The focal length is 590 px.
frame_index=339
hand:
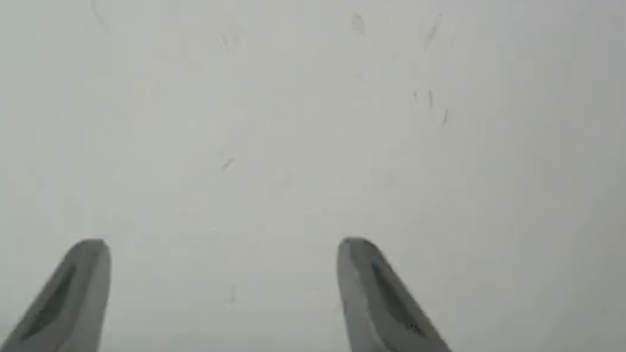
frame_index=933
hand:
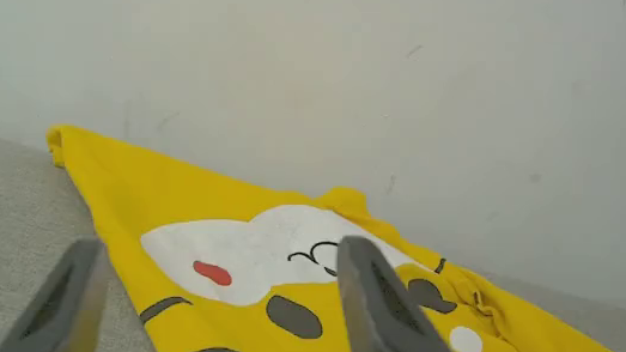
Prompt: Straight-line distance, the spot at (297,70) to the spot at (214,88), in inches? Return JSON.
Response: {"value_in": 3.0}

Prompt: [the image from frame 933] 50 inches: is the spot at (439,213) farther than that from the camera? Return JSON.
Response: {"value": false}

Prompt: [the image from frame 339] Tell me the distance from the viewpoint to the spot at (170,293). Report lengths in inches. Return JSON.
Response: {"value_in": 20.1}

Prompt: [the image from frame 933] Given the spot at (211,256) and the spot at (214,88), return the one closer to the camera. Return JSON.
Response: {"value": "spot at (211,256)"}

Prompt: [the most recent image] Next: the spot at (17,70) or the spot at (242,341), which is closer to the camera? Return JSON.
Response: {"value": "spot at (242,341)"}

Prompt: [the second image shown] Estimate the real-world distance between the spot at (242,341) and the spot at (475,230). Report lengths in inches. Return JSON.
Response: {"value_in": 14.4}

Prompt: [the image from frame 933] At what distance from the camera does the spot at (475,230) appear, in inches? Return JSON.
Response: {"value_in": 23.3}

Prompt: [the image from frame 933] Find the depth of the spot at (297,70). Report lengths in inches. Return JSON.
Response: {"value_in": 20.3}

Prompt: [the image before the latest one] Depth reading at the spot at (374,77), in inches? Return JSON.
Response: {"value_in": 18.8}

